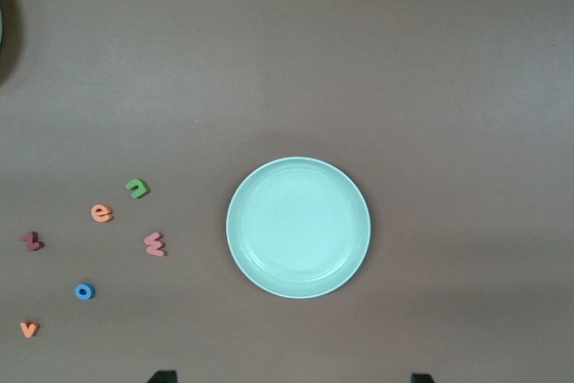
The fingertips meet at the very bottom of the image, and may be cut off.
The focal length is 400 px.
(1) How much further along its pointing direction must the tool tip go to reach the level of the pale mint-green plate at 297,221?
Solution: Approx. 40.4 cm
(2) Sideways adjustment for the pale mint-green plate at 297,221?
Solution: Left: 2.3 cm
(3) As viewed from the wrist camera, by how much is the pale mint-green plate at 297,221 above or below the gripper's line?
Solution: Up: 3.6 cm
